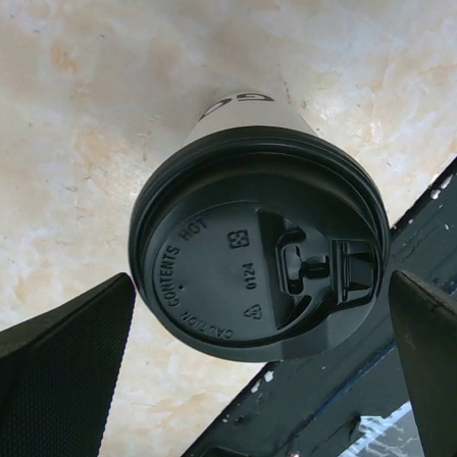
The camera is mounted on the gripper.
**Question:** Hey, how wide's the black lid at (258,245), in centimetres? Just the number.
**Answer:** 8.2

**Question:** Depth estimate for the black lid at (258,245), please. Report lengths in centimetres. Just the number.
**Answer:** 13.5

